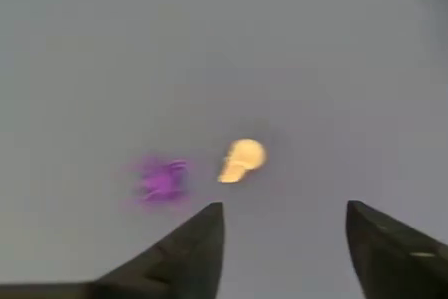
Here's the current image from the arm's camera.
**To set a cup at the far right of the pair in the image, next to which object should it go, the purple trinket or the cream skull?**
the cream skull

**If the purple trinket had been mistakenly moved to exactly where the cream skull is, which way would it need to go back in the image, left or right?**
left

